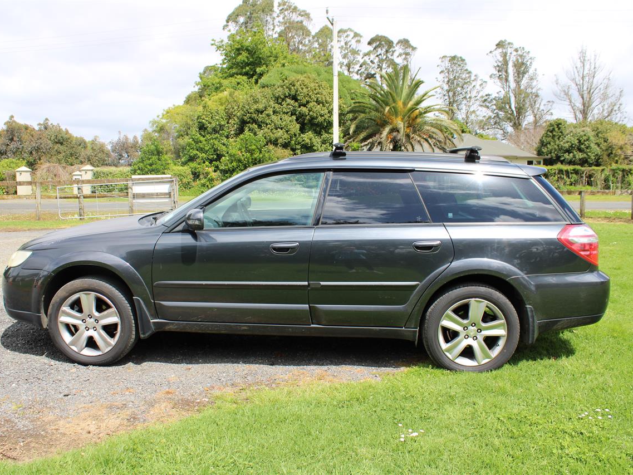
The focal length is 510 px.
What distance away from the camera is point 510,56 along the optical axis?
2532 inches

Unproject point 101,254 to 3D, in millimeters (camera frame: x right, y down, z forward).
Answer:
(-1803, 140, 4245)

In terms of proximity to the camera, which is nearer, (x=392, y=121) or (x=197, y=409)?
(x=197, y=409)

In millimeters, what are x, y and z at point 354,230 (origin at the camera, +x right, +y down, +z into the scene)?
(311, -54, 4106)

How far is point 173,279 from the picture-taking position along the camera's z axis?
421 cm

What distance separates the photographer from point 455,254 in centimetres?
401

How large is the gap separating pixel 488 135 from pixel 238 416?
70.3 meters

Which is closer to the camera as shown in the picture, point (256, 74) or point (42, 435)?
point (42, 435)

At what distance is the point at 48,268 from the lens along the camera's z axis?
14.0 feet

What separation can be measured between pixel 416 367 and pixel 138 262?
247 centimetres

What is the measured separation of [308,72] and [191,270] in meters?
39.3

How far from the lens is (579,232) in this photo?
4088mm

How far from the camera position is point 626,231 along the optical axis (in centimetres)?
1298

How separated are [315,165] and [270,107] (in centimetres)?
3291

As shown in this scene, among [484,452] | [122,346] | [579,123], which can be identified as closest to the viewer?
[484,452]

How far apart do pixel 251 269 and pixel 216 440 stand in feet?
4.78

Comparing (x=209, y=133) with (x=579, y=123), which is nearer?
(x=209, y=133)

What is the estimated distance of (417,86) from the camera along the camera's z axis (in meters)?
29.4

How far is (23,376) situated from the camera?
406 centimetres

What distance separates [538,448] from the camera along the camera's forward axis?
2.96 metres

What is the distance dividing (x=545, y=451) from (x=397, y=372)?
1394 millimetres

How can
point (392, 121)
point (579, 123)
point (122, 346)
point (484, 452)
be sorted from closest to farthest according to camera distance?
1. point (484, 452)
2. point (122, 346)
3. point (392, 121)
4. point (579, 123)

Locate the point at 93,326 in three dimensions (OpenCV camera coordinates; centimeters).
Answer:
(-188, 75, 426)
